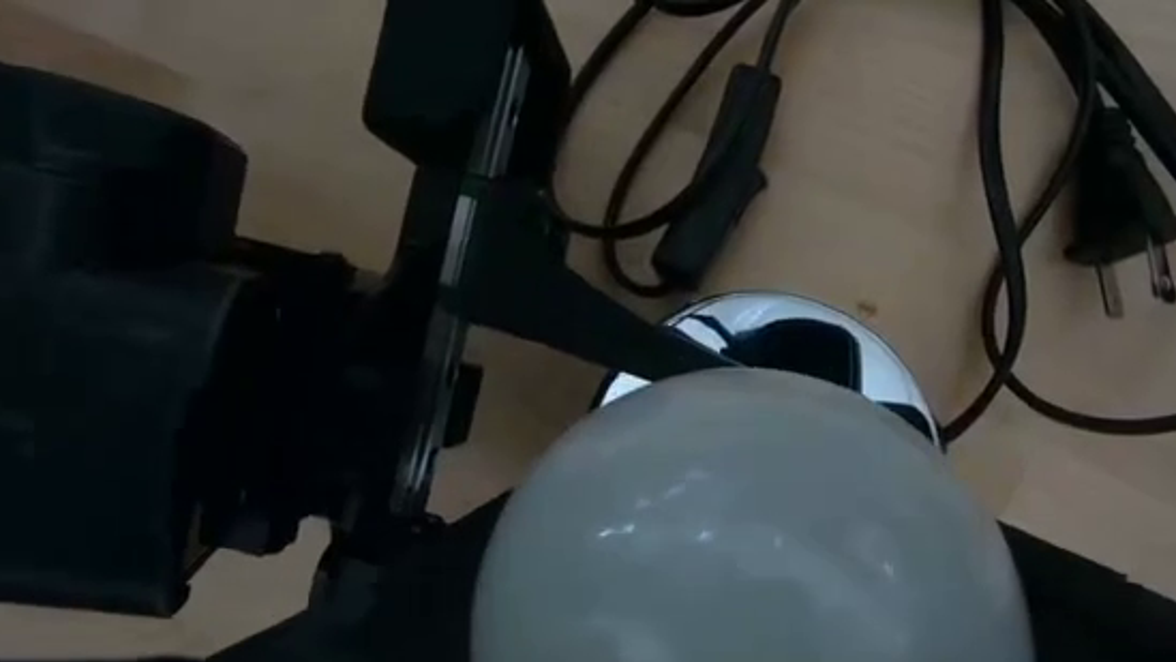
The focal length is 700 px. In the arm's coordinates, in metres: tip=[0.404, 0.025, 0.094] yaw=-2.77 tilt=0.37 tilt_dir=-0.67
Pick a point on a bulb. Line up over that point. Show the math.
Bulb: pixel (748, 568)
Where the gripper would land: (722, 507)
Gap right in the image ≈ 0.007 m
Gap up in the image ≈ 0.005 m (measured in the arm's xy plane; from this camera angle, the point appears below the landing spot)
Image right, in the arm's axes = (cos(yaw), sin(yaw)) = (cos(-2.77), sin(-2.77)) = (-0.932, -0.363)
Image up, in the arm's axes = (-sin(yaw), cos(yaw)) = (0.363, -0.932)
Move = gap right × image right + gap up × image up = 0.007 × (-0.932, -0.363) + 0.005 × (0.363, -0.932) = (-0.005, -0.007) m
Goal = tip + move = (0.404, 0.025) + (-0.005, -0.007) = (0.399, 0.018) m
Length of the move = √((-0.005)² + (-0.007)²) = 0.009 m
Lined up to begin with (within 0.02 m)? 0.009 < 0.02, so yes
